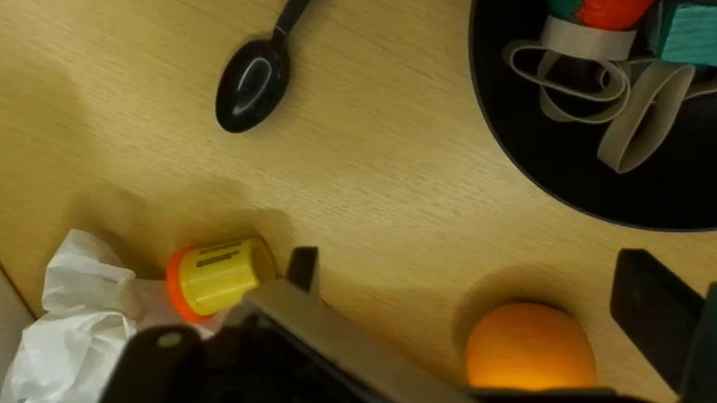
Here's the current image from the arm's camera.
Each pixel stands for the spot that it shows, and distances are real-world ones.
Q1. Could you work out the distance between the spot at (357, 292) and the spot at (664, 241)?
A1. About 192mm.

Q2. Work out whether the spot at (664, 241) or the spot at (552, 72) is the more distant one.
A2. I'd go with the spot at (664, 241).

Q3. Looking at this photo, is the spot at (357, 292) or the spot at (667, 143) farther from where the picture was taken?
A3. It would be the spot at (357, 292).

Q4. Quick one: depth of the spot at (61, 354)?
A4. I'd say 346mm.

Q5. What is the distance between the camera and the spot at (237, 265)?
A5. Somewhere near 347mm.

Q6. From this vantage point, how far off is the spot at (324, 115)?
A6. The camera is 317mm from the spot at (324, 115).

